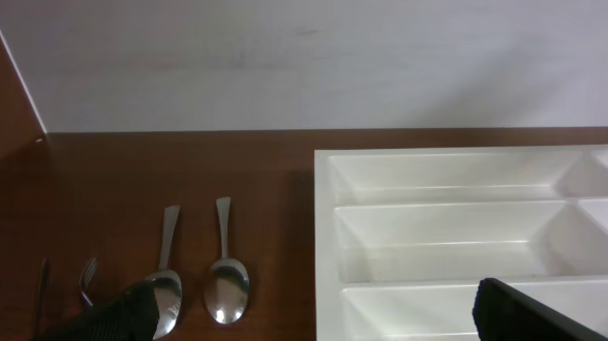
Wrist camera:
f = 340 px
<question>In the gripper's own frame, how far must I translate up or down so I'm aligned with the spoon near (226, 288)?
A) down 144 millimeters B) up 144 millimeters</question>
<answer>A) down 144 millimeters</answer>
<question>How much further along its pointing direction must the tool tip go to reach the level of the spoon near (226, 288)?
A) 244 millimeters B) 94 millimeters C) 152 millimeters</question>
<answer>C) 152 millimeters</answer>
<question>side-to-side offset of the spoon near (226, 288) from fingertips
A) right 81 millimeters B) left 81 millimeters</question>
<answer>B) left 81 millimeters</answer>
